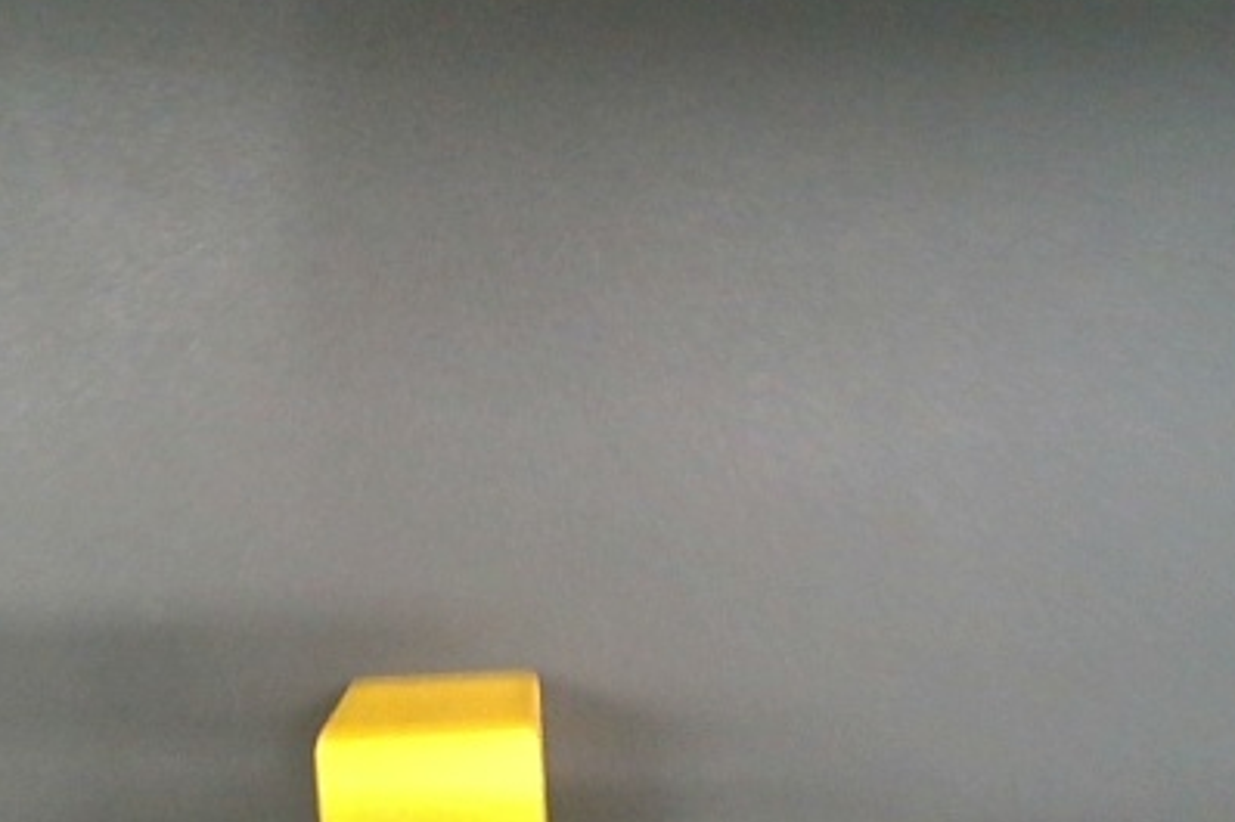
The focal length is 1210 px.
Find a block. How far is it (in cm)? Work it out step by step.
Position in the image: (432, 814)
Opposite edges: (319, 819), (548, 808)
Span in the image = √((548 - 319)² + (819 - 808)²) = 229 px
True span ≈ 4.9 cm
Depth = focal length · true span / span in the image = 1210 · 4.9 / 229 = 25.9 cm
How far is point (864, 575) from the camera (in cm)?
30.6
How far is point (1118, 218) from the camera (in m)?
0.297
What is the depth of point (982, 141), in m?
0.296
